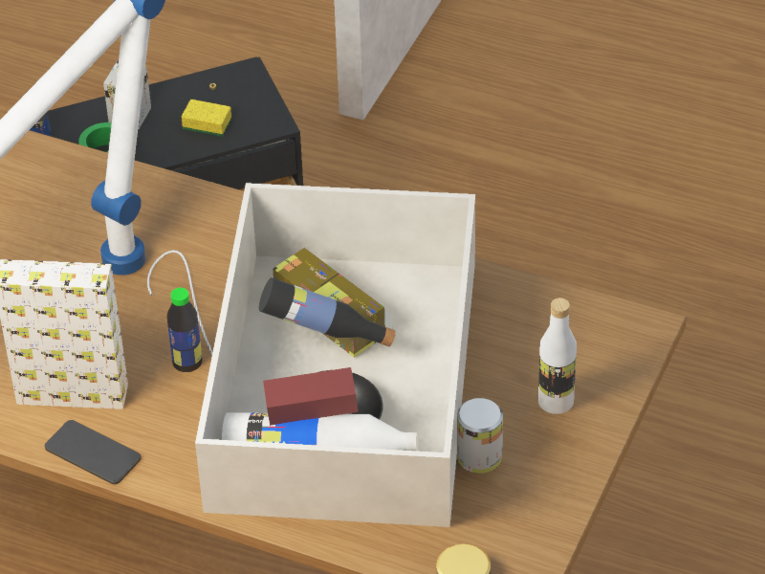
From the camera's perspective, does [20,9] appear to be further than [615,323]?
Yes

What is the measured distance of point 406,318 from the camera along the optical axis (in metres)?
4.246

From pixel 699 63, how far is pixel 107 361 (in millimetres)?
2424

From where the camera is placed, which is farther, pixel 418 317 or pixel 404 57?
pixel 404 57

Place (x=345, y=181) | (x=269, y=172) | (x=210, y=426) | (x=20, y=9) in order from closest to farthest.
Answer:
(x=210, y=426)
(x=269, y=172)
(x=345, y=181)
(x=20, y=9)

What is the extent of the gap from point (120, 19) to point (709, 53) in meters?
2.362

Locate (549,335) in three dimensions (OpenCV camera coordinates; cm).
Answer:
(27.2, 7.9, 398.1)

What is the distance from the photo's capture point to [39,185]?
4510 millimetres

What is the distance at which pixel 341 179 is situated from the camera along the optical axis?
18.835 feet

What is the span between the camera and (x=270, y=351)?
4197 millimetres

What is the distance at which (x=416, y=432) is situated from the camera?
3930 mm

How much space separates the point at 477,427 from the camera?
12.873ft

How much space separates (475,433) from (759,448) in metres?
1.369

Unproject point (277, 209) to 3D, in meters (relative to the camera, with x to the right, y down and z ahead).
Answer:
(-0.183, -0.135, 4.277)

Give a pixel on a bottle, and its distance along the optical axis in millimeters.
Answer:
[184,332], 4101 millimeters

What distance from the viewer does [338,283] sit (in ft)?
13.786

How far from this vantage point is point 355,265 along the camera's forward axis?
4340 millimetres

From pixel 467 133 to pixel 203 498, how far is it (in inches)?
82.72
